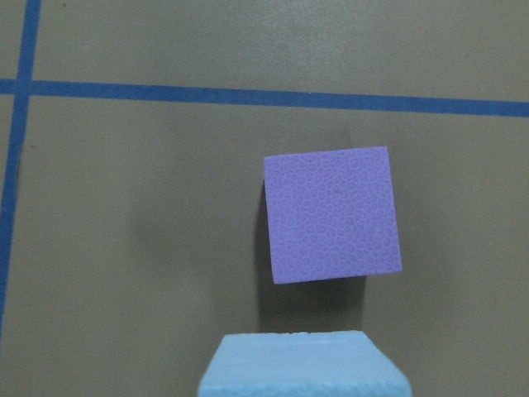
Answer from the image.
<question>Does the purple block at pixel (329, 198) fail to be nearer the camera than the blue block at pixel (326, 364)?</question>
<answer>Yes.</answer>
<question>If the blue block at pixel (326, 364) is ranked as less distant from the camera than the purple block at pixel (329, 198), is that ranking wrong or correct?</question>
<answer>Correct.</answer>
